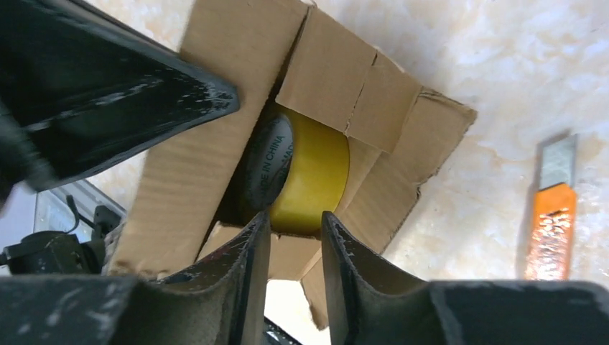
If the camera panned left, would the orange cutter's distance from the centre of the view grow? Yes.
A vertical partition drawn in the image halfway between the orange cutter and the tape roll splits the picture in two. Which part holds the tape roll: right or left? Left.
